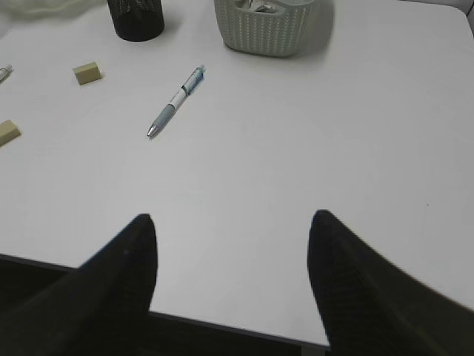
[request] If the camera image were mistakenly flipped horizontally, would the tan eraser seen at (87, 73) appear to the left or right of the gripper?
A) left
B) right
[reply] B
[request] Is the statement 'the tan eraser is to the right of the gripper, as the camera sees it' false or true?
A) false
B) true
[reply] A
